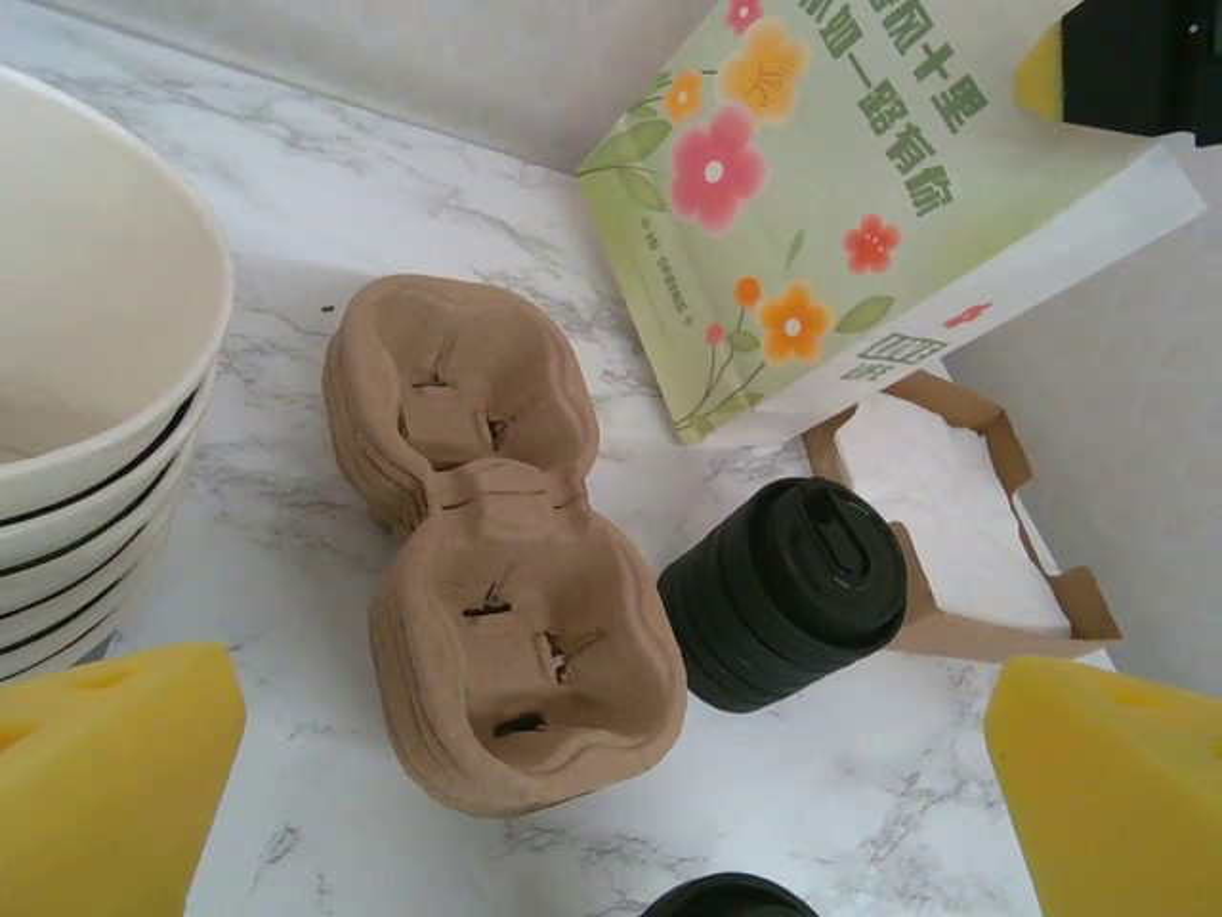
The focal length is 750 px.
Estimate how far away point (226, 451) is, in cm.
31.5
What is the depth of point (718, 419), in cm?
43.8
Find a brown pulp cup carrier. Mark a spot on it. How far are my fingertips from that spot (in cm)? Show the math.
Where the fingertips would meet: pixel (615, 688), depth: about 9.5 cm
Brown pulp cup carrier: pixel (527, 663), depth: about 29.7 cm
Forward = object depth - fingertip depth = 29.7 - 9.5 = 20.2 cm
Right of the fingertips: about -3.3 cm
Down from the fingertips: about 5.3 cm
Total distance = sqrt(forward^2 + right^2 + down^2) = sqrt(20.2^2 + (-3.3)^2 + 5.3^2) = 21.1 cm
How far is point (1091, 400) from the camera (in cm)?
70.5
